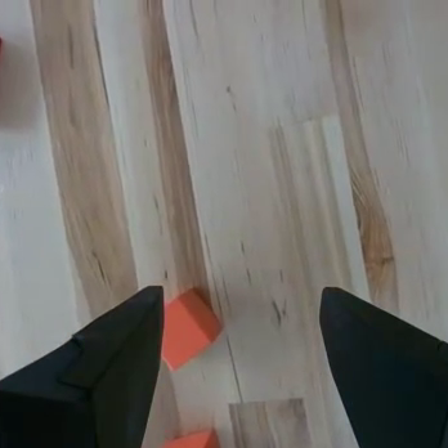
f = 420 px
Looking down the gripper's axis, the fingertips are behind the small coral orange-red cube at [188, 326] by 90 millimetres.
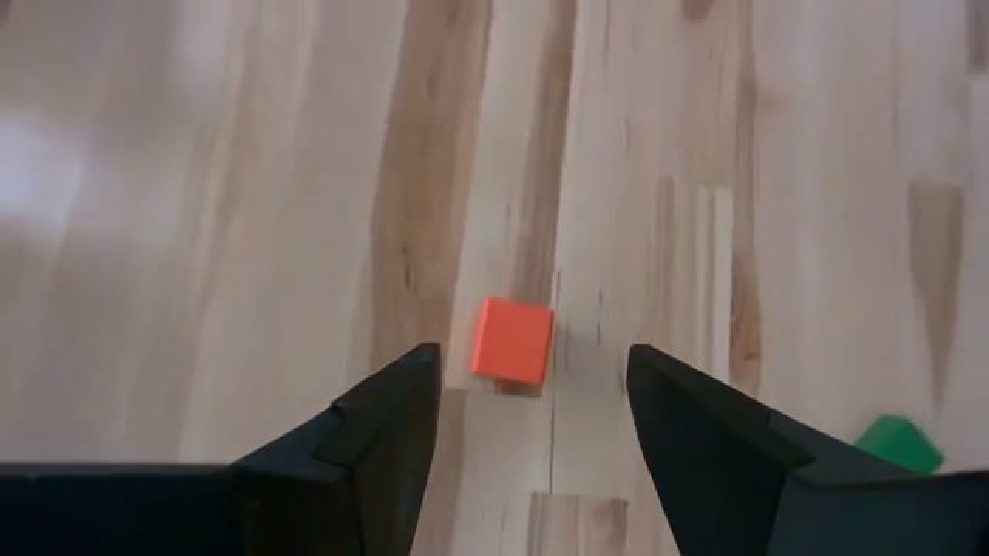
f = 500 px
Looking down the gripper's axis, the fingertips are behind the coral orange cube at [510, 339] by 86 millimetres.
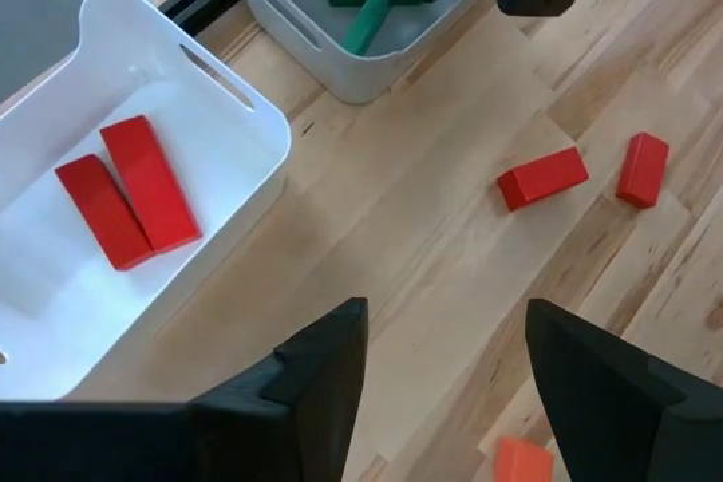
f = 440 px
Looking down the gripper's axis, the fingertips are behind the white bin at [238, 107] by 197 millimetres.
